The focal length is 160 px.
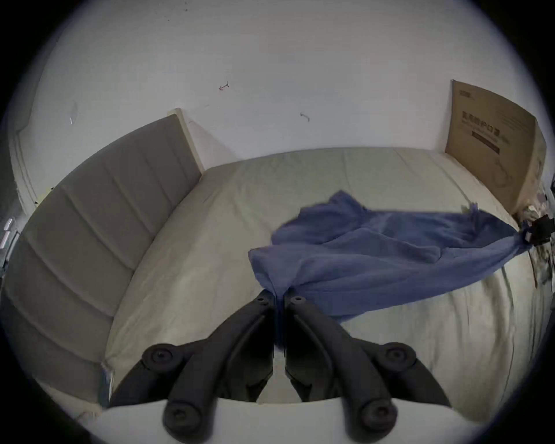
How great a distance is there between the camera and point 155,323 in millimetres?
245

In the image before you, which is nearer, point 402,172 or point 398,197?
point 398,197

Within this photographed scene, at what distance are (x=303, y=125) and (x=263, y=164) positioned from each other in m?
0.281

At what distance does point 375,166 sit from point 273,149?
493 millimetres

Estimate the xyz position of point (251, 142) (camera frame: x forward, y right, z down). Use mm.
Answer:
(763, -133, -405)

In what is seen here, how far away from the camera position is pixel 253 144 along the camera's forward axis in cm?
76.6

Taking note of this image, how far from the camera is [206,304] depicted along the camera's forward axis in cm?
27.4

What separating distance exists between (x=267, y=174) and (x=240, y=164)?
23.4 centimetres

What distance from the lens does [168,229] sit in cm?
49.2

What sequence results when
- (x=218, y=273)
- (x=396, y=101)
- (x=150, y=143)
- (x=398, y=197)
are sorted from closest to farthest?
1. (x=218, y=273)
2. (x=398, y=197)
3. (x=150, y=143)
4. (x=396, y=101)

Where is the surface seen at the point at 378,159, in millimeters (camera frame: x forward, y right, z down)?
(581, 427, -270)

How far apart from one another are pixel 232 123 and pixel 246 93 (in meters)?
0.166

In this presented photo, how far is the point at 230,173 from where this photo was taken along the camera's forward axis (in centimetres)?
70.9

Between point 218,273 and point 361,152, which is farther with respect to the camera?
point 361,152

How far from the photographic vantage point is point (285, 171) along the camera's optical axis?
23.89 inches

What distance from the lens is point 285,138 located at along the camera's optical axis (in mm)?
742

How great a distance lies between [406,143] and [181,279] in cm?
116.6

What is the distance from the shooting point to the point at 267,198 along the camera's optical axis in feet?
1.623

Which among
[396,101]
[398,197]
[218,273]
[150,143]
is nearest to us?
[218,273]

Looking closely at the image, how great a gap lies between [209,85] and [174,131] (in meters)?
0.275

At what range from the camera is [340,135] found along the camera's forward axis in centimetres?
70.5

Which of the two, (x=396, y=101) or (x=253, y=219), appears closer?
(x=253, y=219)

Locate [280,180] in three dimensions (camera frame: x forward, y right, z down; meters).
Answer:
(0.565, 0.009, -0.149)
